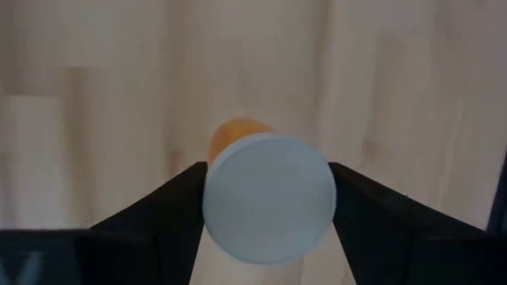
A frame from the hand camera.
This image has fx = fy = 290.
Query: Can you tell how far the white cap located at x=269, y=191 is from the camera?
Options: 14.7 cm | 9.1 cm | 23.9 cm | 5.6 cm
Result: 9.1 cm
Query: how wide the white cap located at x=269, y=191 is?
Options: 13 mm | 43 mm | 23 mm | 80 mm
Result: 43 mm
